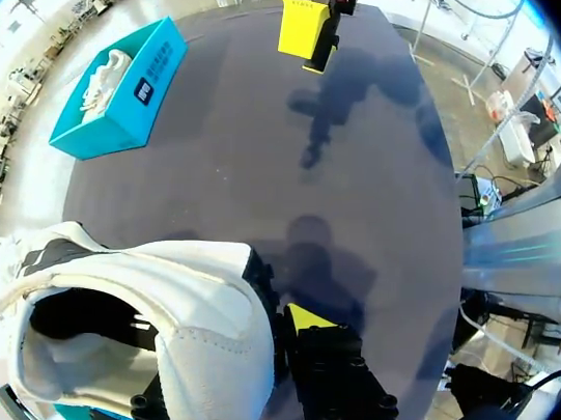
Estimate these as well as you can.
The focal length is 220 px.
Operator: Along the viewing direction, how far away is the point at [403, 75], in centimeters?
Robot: approx. 39.4 cm
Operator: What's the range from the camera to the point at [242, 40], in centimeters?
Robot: approx. 46.4 cm
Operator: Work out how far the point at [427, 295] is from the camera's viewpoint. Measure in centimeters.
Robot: approx. 29.0 cm
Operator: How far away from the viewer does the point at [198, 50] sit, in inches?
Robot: approx. 18.7 in
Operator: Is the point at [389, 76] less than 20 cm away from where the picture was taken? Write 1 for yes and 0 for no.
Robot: 0
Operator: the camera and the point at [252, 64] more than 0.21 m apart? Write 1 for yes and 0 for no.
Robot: 1
